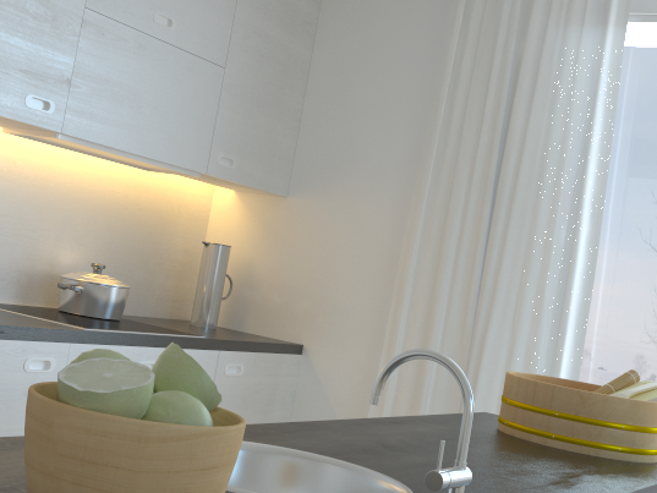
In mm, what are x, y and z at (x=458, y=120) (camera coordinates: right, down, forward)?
(502, -491, 4223)

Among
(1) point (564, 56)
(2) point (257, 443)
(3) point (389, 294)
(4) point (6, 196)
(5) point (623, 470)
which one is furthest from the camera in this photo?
(3) point (389, 294)

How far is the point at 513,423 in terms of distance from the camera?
2.57 metres

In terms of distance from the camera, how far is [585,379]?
403 cm

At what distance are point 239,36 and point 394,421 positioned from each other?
2.17 m

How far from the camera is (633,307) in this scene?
3.98m

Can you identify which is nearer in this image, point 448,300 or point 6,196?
point 6,196

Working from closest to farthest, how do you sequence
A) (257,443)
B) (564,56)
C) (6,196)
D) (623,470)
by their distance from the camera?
(257,443)
(623,470)
(6,196)
(564,56)

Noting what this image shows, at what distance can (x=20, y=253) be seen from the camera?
3.86 metres

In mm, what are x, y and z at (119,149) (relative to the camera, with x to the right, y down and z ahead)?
(-718, -331, 3672)

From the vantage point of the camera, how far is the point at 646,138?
402 cm

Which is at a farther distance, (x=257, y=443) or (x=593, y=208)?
(x=593, y=208)

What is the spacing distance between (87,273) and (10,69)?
3.21 ft

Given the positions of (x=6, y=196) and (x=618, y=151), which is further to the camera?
(x=618, y=151)

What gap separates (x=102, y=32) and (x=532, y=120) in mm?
1610

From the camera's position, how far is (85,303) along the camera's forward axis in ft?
12.7

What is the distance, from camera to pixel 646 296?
3.96 m

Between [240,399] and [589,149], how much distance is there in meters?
1.59

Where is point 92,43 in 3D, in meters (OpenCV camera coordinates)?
(-0.77, -0.66, 3.48)

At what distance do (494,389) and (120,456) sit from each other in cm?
318

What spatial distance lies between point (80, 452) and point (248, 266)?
3.77 meters

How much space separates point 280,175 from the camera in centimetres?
456

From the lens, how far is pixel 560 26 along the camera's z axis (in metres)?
4.04
